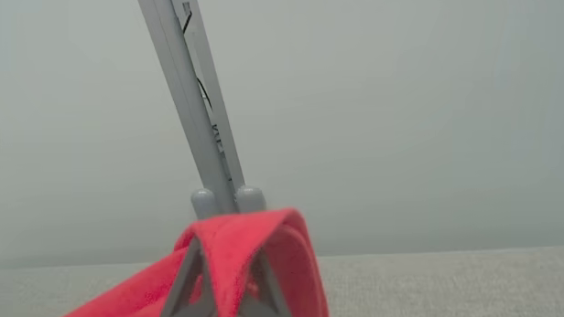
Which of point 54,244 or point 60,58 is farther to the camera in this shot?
point 54,244

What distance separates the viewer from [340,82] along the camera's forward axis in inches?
22.29

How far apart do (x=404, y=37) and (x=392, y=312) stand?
33.1cm

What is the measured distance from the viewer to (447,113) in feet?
1.881

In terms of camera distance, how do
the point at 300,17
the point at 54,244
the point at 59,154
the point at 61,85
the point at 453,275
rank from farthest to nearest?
the point at 54,244 > the point at 59,154 > the point at 61,85 > the point at 300,17 > the point at 453,275

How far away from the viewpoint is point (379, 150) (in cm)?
61.1

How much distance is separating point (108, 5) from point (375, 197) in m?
0.431

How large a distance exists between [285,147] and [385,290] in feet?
1.089

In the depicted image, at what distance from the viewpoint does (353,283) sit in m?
0.330

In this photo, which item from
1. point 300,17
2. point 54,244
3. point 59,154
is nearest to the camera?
point 300,17

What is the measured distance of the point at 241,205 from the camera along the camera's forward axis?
671 mm

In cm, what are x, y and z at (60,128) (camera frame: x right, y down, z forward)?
(-32.9, -4.7, 64.3)

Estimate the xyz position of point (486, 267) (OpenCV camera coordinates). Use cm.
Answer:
(14.2, 7.7, 33.3)

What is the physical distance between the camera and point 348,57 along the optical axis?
54.7 cm

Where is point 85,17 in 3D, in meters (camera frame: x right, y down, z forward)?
(-0.243, -0.175, 0.549)

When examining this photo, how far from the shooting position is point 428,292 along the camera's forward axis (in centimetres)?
31.3

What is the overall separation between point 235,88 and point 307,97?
0.091 meters

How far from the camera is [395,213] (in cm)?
66.8

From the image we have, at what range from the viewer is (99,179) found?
2.257 feet

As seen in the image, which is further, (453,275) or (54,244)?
(54,244)

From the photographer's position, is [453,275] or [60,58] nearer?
[453,275]

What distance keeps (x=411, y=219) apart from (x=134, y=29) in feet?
1.492

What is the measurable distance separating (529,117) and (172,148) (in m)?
0.446
